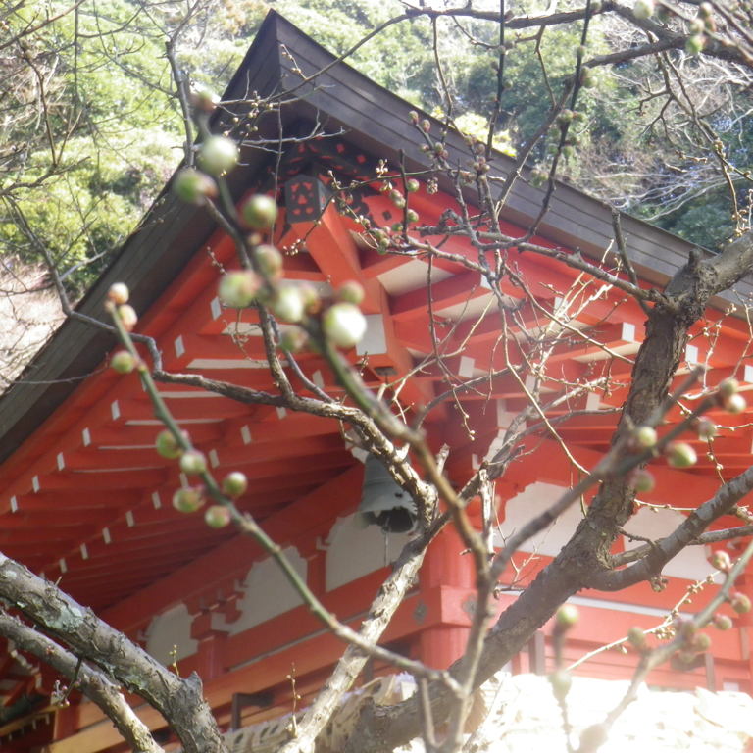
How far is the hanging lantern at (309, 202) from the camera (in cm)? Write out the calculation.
Endpoints: (306, 174), (306, 222)
Real span ≈ 13.8 cm
Apparent span = 222 - 174 = 48 px
Focal length ≈ 1030 px
Distance = focal length * real span / apparent span = 1030 * 13.8 / 48 = 296.1 cm
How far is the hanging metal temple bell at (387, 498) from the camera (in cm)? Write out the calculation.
Endpoints: (364, 462), (415, 525)
Real span ≈ 30.5 cm
Apparent span = sqrt((415 - 364)^2 + (525 - 462)^2) = 81 px
Distance = focal length * real span / apparent span = 1030 * 30.5 / 81 = 387.8 cm
